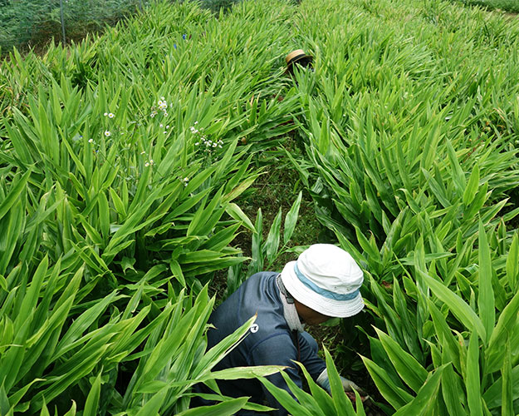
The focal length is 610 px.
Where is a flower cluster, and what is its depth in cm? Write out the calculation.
Pixel: (204, 140)
Opposite edges: (189, 127), (220, 148)
Size in pixels = √((220 - 189)² + (148 - 127)²) = 37 px
Actual size ≈ 17.6 cm
Distance = focal length · actual size / size in pixels = 610 · 17.6 / 37 = 290.2 cm
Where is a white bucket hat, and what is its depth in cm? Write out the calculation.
Pixel: (325, 280)
Opposite edges: (290, 261), (363, 302)
Size in pixels = √((363 - 290)² + (302 - 261)²) = 84 px
Actual size ≈ 27.9 cm
Distance = focal length · actual size / size in pixels = 610 · 27.9 / 84 = 202.6 cm
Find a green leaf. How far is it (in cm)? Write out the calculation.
Pixel: (486, 285)
Opposite edges: (480, 220), (487, 341)
Size in pixels = √((487 - 480)² + (341 - 220)²) = 121 px
Actual size ≈ 35.4 cm
Distance = focal length · actual size / size in pixels = 610 · 35.4 / 121 = 178.5 cm
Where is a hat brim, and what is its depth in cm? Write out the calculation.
Pixel: (317, 298)
Opposite edges: (281, 279), (356, 314)
Size in pixels = √((356 - 281)² + (314 - 279)²) = 83 px
Actual size ≈ 27.6 cm
Distance = focal length · actual size / size in pixels = 610 · 27.6 / 83 = 202.8 cm
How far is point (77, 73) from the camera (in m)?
3.998
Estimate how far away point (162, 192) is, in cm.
234.9
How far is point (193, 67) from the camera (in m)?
3.905
